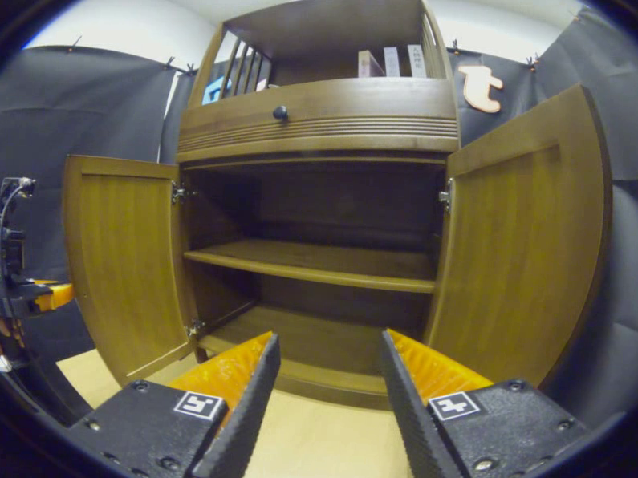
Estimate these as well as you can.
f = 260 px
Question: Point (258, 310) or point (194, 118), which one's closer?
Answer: point (194, 118)

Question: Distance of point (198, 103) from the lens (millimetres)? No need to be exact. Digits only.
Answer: 484

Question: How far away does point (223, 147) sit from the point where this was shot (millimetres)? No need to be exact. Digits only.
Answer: 426

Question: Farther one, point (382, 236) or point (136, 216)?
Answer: point (382, 236)

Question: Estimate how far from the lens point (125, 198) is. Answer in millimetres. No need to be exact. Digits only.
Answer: 379

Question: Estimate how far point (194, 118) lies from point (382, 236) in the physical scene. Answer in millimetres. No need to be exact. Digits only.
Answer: 564

